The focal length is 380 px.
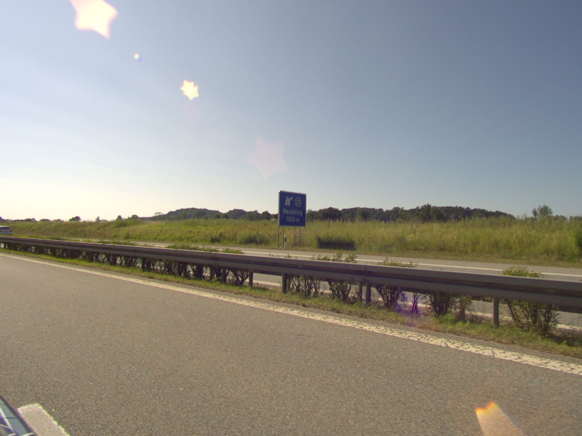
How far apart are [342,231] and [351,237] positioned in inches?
64.8

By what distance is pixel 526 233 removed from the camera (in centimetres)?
2085

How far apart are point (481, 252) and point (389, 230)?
8.43 m

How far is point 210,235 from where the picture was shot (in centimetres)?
3701

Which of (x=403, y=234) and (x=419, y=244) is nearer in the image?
(x=419, y=244)

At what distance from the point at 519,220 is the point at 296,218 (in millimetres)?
15364

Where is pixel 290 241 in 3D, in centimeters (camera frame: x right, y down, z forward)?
(-8, 180, 2925)

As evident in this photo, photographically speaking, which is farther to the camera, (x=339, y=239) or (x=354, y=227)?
(x=354, y=227)

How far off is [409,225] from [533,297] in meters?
26.0

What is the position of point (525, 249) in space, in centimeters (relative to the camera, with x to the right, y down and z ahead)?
(1238, 161, 1976)

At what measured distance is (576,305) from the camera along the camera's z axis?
4.31 meters

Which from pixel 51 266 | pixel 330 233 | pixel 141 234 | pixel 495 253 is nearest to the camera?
pixel 51 266

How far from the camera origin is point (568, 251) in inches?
719

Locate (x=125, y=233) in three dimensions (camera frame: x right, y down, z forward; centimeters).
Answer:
(-2186, 191, 4967)

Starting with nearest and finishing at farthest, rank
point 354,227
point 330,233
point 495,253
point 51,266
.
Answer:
point 51,266
point 495,253
point 330,233
point 354,227

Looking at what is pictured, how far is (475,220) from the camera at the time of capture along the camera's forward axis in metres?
27.1

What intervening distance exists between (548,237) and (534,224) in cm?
341

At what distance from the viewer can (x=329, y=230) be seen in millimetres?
29357

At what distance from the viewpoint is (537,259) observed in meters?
18.4

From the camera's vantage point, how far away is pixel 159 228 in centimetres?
4713

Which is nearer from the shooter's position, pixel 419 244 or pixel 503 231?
pixel 503 231

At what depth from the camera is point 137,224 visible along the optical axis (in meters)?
55.2

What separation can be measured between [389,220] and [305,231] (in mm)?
7270
